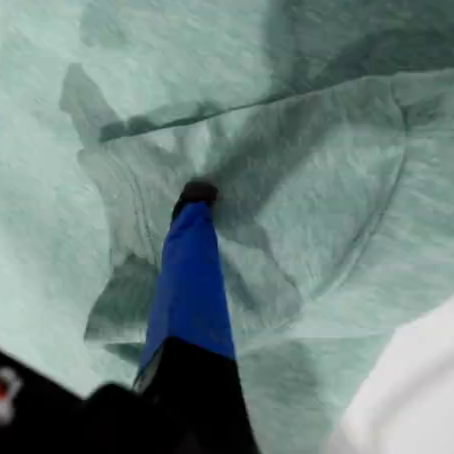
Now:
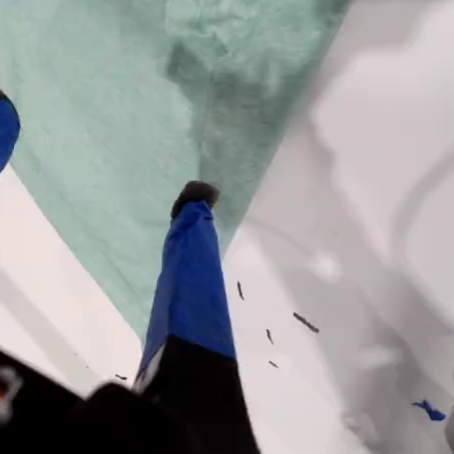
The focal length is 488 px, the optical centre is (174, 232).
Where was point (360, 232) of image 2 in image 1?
out of view
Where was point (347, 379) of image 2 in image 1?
out of view
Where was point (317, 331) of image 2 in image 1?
out of view
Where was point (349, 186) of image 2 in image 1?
out of view
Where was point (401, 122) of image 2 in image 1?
out of view
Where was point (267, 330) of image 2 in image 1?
out of view
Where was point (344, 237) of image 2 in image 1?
out of view
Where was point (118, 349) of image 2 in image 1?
out of view
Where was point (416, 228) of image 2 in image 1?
out of view
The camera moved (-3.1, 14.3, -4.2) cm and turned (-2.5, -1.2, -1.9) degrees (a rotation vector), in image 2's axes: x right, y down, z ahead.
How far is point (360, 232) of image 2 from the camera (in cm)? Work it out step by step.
In image 1: out of view, so can't triangulate
Depth by eye ≈ 23.8 cm
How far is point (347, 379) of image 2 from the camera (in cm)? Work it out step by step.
In image 1: out of view, so can't triangulate
Depth by eye ≈ 26.1 cm
